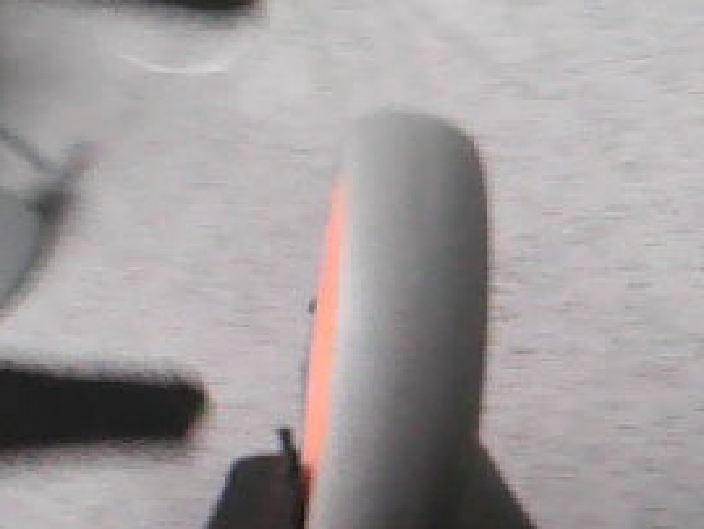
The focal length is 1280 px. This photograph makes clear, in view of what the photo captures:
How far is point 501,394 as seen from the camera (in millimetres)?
459

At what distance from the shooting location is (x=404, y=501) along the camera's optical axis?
0.085 meters

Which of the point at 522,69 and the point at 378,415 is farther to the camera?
the point at 522,69

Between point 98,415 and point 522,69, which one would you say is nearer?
point 98,415

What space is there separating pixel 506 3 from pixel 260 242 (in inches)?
6.53

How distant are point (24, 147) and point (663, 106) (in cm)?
53.4

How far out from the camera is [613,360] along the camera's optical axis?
434 millimetres

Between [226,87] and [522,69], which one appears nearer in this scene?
[522,69]

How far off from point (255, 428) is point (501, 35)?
213mm

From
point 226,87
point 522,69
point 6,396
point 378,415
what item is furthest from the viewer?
point 226,87

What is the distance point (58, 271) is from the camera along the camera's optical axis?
29.91 inches

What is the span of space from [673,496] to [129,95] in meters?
0.550

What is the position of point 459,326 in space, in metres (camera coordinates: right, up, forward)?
(0.007, -0.004, 0.085)

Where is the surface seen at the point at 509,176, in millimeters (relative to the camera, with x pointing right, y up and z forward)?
(65, 36, 528)

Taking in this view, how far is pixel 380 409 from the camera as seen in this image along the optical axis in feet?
0.275

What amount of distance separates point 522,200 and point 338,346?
0.434 m

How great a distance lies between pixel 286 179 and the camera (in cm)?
64.5

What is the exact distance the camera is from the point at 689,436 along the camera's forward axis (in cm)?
39.6

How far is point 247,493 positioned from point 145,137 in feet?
2.294

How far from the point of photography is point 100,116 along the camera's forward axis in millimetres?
855

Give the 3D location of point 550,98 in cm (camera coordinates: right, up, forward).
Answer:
(8.4, 7.1, 54.0)

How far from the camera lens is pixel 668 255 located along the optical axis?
44.4 cm

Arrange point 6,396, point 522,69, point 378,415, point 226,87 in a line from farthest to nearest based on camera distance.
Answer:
point 226,87 > point 522,69 > point 6,396 > point 378,415
